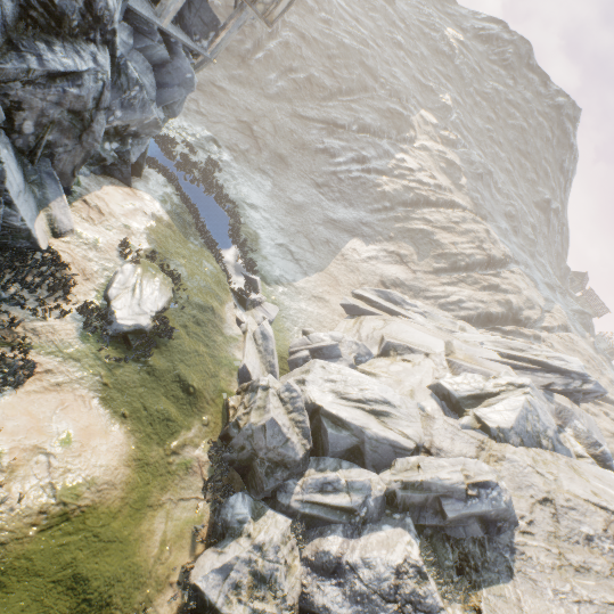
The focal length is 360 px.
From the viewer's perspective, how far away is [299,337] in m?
21.9

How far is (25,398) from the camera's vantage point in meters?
8.65

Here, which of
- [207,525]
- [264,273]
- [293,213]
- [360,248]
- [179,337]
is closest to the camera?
[207,525]

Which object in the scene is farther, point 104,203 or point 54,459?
point 104,203

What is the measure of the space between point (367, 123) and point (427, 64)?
37719 millimetres

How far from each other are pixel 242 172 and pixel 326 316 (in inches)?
531

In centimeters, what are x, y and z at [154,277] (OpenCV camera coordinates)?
(-586, -118, 1411)

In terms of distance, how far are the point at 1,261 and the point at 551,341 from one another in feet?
155

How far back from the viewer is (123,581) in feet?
28.1

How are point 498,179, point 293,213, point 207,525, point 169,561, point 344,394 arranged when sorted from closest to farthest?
point 169,561
point 207,525
point 344,394
point 293,213
point 498,179

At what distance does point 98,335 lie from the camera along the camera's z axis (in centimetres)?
1123

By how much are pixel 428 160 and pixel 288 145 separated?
83.8 feet

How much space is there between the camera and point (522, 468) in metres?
15.0

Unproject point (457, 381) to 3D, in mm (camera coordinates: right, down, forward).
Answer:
(8049, 3899, 19558)

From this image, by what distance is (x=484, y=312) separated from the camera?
35969 mm

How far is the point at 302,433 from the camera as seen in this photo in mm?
14290

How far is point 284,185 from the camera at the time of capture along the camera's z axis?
32190 mm

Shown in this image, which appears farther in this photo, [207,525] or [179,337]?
[179,337]

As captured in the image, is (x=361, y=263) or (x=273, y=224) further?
(x=361, y=263)

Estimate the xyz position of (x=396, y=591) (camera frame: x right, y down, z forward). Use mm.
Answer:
(2600, 8144, 10909)

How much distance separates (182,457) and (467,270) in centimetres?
3784

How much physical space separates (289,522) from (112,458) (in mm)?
5939

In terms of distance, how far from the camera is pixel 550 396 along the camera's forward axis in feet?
69.2
